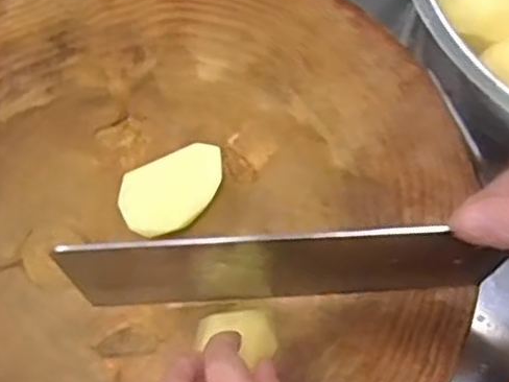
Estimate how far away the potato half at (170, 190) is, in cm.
46.6
